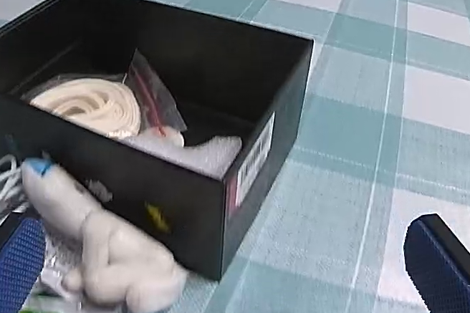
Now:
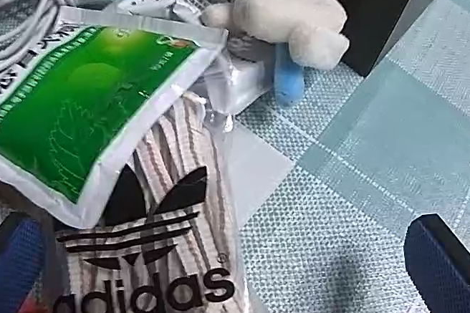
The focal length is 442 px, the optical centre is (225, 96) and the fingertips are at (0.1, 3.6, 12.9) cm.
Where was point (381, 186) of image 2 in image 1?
out of view
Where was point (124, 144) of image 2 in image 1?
out of view
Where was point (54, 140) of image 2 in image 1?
out of view
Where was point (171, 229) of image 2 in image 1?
out of view
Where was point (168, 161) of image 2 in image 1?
out of view
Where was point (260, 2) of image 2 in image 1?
[96, 278]
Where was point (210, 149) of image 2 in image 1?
out of view
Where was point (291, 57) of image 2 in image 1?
[132, 312]
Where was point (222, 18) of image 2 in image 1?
[77, 284]
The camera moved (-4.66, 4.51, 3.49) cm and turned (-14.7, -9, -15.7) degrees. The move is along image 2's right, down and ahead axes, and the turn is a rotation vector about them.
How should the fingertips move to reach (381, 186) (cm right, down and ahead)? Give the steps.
Same point in image 1: out of view, so can't triangulate
Depth ≈ 15.1 cm
Right of the camera ≈ 5.7 cm
Down from the camera ≈ 3.3 cm
Offset = (right, down, depth) - fingertips = (5.7, 3.3, 15.1) - (0.1, 3.6, 12.9) = (5.6, -0.3, 2.2) cm
Between the fingers? no
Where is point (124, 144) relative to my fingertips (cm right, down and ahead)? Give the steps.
Same point in image 1: out of view, so can't triangulate
Depth ≈ 11.3 cm
Right of the camera = (x - centre x) · depth / focal length = (124 - 225) · 11.3 / 442 = -2.6 cm
Down from the camera = (y - centre y) · depth / focal length = (144 - 96) · 11.3 / 442 = 1.2 cm
Offset = (right, down, depth) - fingertips = (-2.6, 1.2, 11.3) - (0.1, 3.6, 12.9) = (-2.7, -2.4, -1.6) cm
Between the fingers? no
